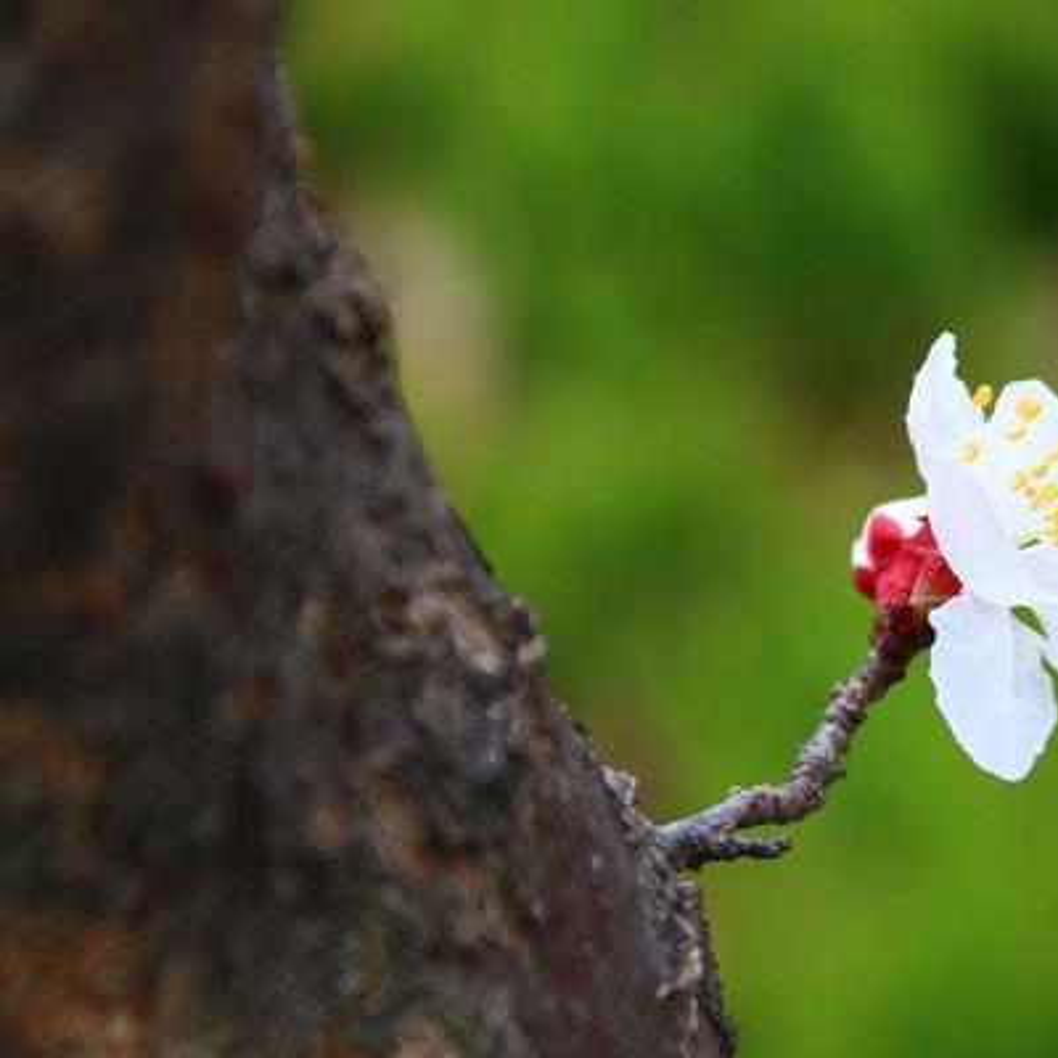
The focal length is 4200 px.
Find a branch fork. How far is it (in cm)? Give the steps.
Pixel: (808, 765)
Endpoints: (694, 868), (927, 620)
Size in pixels = √((927 − 694)² + (868 − 620)²) = 340 px
Actual size ≈ 1.8 cm
Distance = focal length × actual size / size in pixels = 4200 × 1.8 / 340 = 22.2 cm
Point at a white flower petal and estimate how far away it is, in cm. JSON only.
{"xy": [993, 686], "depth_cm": 22.1}
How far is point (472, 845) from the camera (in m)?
0.188
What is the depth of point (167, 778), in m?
0.176
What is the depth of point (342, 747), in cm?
18.3
